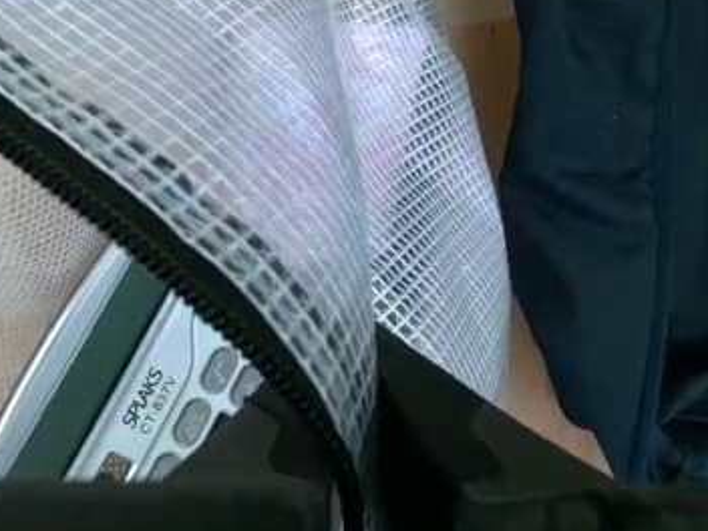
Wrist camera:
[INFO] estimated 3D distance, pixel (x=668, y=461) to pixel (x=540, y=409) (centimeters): 5.9
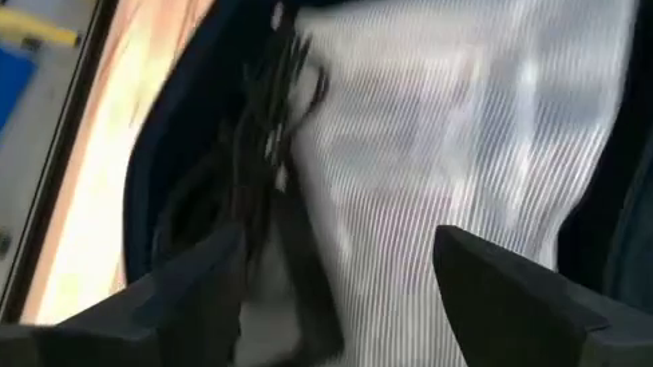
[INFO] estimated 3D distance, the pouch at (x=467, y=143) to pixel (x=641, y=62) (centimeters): 8.7
